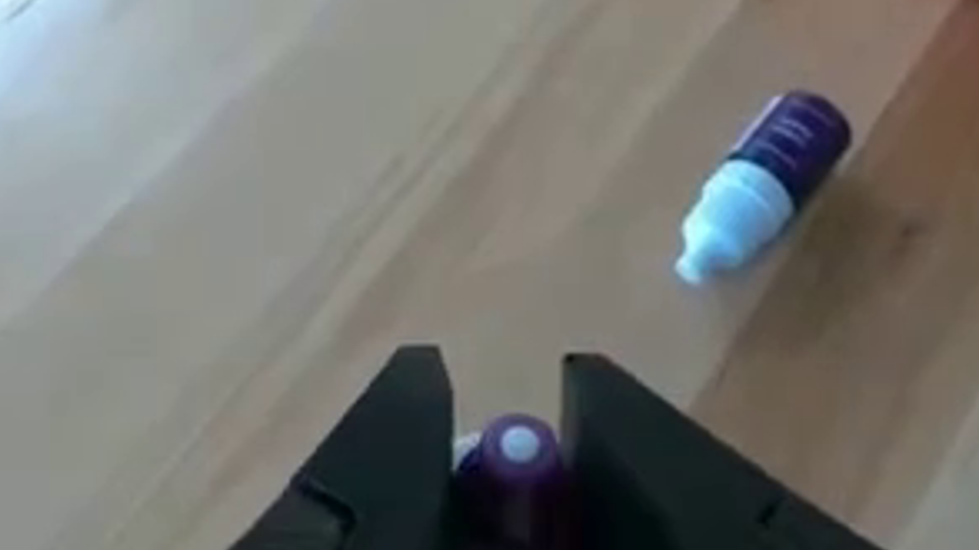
**is a 4 centimetres opening between the fingers too small for the bottle located at (x=780, y=161)? Return a boolean.**
false

**The bottle located at (x=780, y=161) stays put; if you carried the purple cap located at (x=507, y=478) there, would you move it right or left across the image?**
right

**Imagine the robot picked up the purple cap located at (x=507, y=478) and placed it at the bottle located at (x=780, y=161). Would it have moved the object closer to the camera or farther from the camera?**
farther

**Compared to the purple cap located at (x=507, y=478), which way vertically is the bottle located at (x=780, y=161) in the image, down or up?**
up

